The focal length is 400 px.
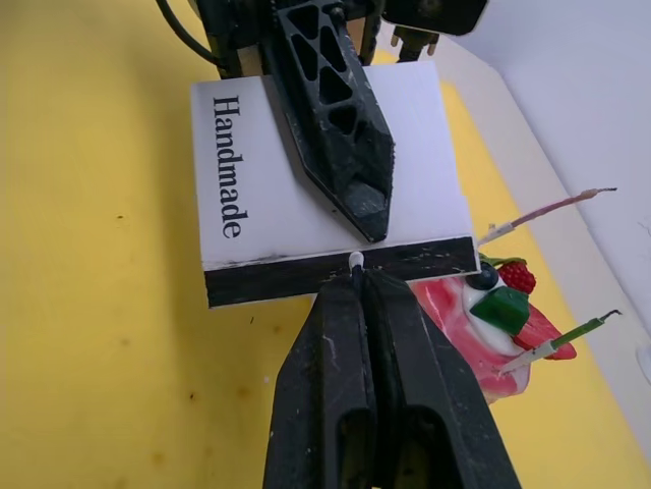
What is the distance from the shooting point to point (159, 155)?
8.43 inches

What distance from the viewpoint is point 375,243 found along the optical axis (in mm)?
118

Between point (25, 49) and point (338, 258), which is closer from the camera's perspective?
point (338, 258)

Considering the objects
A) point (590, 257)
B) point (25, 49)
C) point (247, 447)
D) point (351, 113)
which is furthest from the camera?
point (590, 257)

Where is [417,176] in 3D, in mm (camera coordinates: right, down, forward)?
(29, -21, 123)

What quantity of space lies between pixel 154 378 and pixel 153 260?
53 mm

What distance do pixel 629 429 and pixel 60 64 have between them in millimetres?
525

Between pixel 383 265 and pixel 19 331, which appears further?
pixel 19 331

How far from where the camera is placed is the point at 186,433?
0.157 meters

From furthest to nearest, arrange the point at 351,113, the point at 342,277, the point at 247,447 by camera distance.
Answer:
the point at 247,447, the point at 351,113, the point at 342,277

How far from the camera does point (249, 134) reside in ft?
0.414

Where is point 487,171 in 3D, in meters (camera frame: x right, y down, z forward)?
(0.199, -0.087, 0.478)

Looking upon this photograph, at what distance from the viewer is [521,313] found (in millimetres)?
169

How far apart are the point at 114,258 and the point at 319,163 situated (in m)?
0.110

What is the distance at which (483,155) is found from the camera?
1.633 feet

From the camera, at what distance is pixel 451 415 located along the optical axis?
5.8cm

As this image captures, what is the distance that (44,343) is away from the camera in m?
0.145

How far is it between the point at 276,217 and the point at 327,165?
22 mm

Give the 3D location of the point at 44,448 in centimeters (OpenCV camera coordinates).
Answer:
(-9.2, 6.7, 13.2)

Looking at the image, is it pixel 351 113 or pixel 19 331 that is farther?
pixel 19 331

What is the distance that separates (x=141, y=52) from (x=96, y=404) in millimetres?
205

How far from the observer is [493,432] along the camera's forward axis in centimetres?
5.9

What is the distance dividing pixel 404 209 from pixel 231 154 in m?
0.056
